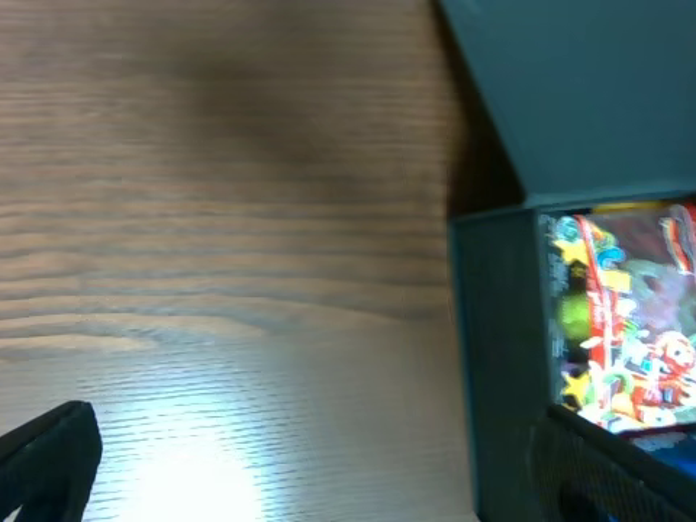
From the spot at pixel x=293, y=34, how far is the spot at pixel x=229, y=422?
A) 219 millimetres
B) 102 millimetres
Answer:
A) 219 millimetres
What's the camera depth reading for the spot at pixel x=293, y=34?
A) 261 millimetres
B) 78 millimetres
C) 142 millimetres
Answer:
A) 261 millimetres
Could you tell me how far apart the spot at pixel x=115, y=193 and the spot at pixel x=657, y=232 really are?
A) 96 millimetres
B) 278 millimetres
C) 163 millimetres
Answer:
B) 278 millimetres
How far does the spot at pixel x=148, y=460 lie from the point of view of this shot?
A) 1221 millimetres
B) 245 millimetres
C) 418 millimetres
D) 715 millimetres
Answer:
B) 245 millimetres
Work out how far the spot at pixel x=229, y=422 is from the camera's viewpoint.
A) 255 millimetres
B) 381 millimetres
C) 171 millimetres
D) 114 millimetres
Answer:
A) 255 millimetres
